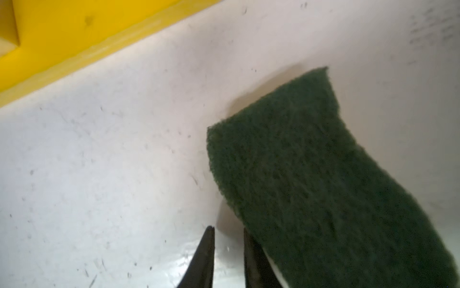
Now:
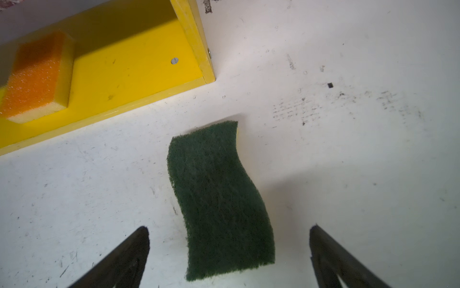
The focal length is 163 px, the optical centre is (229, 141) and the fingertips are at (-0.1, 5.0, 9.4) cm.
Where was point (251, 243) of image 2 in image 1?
[411, 285]
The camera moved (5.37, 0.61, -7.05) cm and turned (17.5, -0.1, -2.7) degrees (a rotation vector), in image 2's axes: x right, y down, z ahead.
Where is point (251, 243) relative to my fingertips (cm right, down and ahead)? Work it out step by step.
Match in image 1: (411, 285)
Lens distortion: small
Corrected for the turn = (411, 285) rotated by (-17.5, 0.1, 2.7) degrees = (486, 428)
Disparity in x = 486 - 251 = 235 px
Pixels from centre = 486 - 229 = 257 px
Depth = (focal length · move right - pixels from centre · move ahead) / disparity = (163 · 5.37 - 257 · (-7.05)) / 235 = (875.31 - (-1811.85)) / 235 = 2687.16 / 235 = 11.4 cm
Right of the camera ≈ 1.5 cm
Down from the camera ≈ 6.7 cm
From the fingertips = (right, down, depth) - fingertips = (1.5, 6.7, 11.4) - (-0.1, 5.0, 9.4) = (1.6, 1.7, 2.0) cm
Between the fingers? no
